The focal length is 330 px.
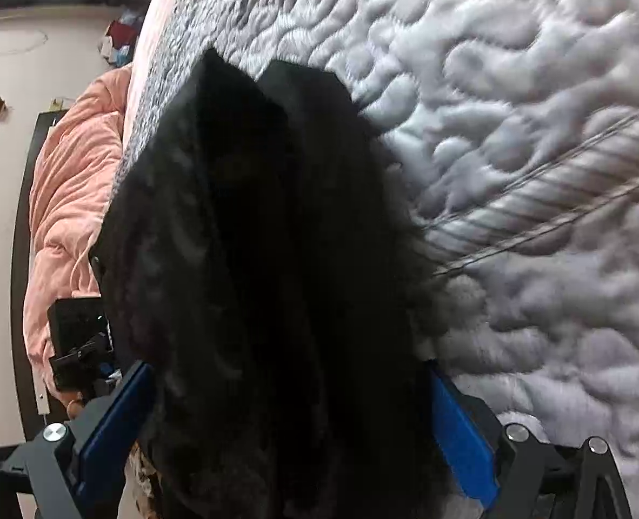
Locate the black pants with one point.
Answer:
[264, 272]

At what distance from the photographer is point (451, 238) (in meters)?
0.105

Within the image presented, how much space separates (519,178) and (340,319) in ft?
0.228

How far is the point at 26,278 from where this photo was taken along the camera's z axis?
119.9 centimetres

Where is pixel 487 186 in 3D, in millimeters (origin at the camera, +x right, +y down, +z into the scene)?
(53, -23, 93)

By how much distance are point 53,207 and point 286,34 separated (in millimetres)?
1267

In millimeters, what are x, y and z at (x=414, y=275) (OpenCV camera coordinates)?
(35, 5, 116)

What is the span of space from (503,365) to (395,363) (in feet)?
0.119

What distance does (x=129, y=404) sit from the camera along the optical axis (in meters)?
0.082

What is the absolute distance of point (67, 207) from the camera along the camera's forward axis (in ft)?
3.010

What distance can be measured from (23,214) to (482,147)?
2049 mm

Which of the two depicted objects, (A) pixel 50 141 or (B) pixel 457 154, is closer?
(B) pixel 457 154

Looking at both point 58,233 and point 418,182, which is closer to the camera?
point 418,182

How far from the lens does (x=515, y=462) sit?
5.3 centimetres

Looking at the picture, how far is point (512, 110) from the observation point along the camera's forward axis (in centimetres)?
8.1

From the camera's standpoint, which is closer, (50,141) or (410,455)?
(410,455)

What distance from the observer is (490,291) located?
95 millimetres

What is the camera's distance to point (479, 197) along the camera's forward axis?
0.096m
